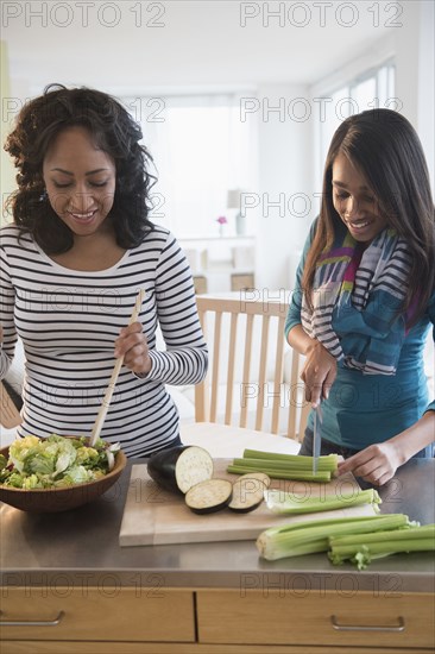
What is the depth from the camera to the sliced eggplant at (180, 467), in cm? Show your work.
Edges: (147, 470), (213, 470)
Real span across the line of sight ~ 11.2 cm
Apparent span = 213 - 147 = 66 px
Focal length ~ 690 px
Depth = focal length * real span / apparent span = 690 * 11.2 / 66 = 117.1 cm
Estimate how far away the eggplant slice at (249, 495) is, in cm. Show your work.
Edges: (232, 485), (269, 485)
Real span across the line of sight ~ 6.2 cm
Apparent span = 269 - 232 = 37 px
Depth = focal length * real span / apparent span = 690 * 6.2 / 37 = 115.6 cm
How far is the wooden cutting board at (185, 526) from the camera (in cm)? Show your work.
Edges: (124, 504), (375, 506)
Real span across the line of sight ~ 39.0 cm
Apparent span = sqrt((375 - 124)**2 + (506 - 504)**2) = 251 px
Depth = focal length * real span / apparent span = 690 * 39.0 / 251 = 107.2 cm
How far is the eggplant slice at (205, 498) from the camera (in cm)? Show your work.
Edges: (185, 495), (232, 495)
Real span across the line of sight ~ 7.6 cm
Apparent span = 232 - 185 = 47 px
Depth = focal length * real span / apparent span = 690 * 7.6 / 47 = 111.6 cm
